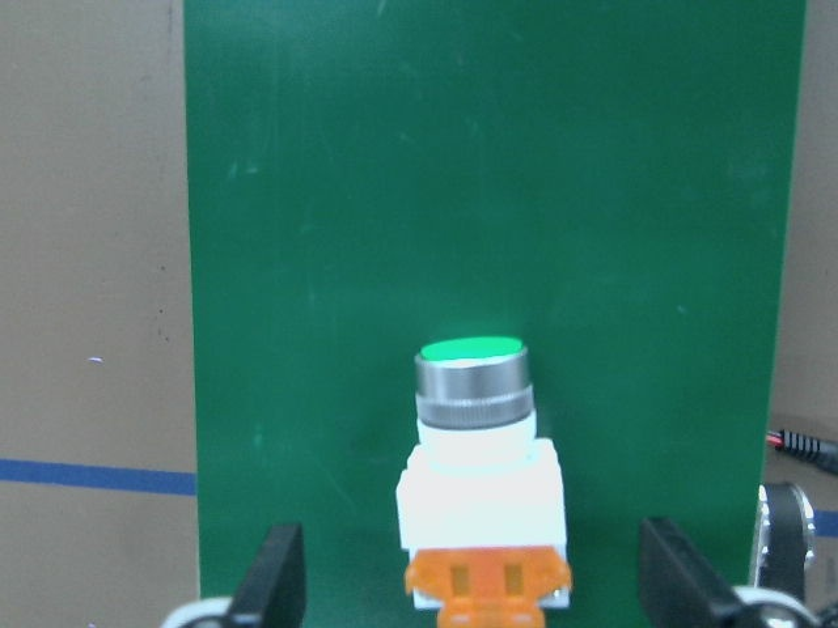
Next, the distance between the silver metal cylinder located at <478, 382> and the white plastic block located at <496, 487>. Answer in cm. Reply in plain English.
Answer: I'd say 2.3 cm.
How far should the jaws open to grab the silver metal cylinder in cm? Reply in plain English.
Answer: I'd say 2.6 cm.
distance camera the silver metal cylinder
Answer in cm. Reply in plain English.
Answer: Somewhere near 13.4 cm.
